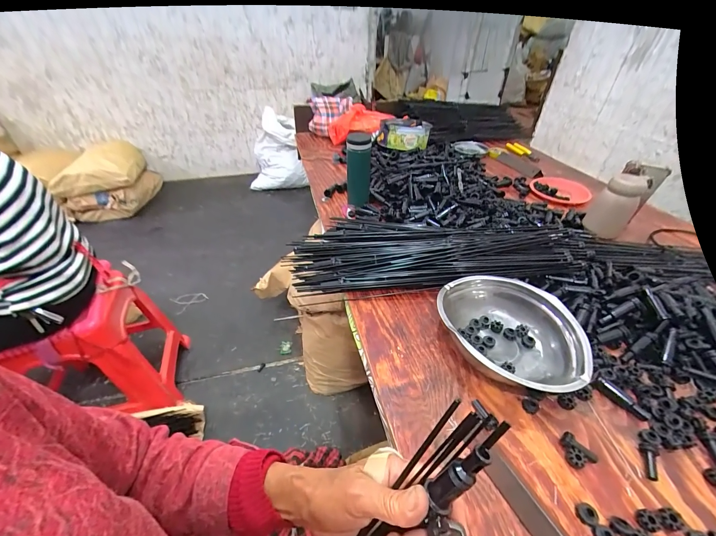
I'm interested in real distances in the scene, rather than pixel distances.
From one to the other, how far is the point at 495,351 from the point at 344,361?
2.344ft

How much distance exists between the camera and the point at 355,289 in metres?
0.584

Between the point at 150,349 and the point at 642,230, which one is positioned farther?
the point at 150,349

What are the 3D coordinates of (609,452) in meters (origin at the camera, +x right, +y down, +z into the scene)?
(0.310, 0.228, 0.373)

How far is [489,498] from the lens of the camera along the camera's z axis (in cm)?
33.6

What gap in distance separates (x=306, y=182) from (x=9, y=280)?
2.072 meters

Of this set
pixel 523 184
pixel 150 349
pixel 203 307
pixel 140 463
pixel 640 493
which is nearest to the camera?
pixel 140 463

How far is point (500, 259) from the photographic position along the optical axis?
586mm

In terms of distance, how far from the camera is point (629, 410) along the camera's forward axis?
16.14 inches

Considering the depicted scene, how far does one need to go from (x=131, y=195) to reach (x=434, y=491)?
9.455 ft

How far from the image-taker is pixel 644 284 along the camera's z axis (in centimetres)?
54.1

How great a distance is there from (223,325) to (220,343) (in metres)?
0.127

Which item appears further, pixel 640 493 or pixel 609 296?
pixel 609 296

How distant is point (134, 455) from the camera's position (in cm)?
28.7

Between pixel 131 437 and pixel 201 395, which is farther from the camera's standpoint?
pixel 201 395

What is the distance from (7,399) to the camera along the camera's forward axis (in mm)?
181

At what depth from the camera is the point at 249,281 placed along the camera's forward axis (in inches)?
71.26

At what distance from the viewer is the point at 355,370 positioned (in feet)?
3.702

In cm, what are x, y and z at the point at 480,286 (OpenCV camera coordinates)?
(21.4, 3.2, 53.0)

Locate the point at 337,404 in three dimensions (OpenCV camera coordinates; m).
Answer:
(-0.083, 0.548, 1.211)

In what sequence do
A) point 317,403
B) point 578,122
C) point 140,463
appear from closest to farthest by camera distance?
1. point 140,463
2. point 317,403
3. point 578,122

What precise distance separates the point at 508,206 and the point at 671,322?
1.367 ft

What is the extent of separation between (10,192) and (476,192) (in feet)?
3.888
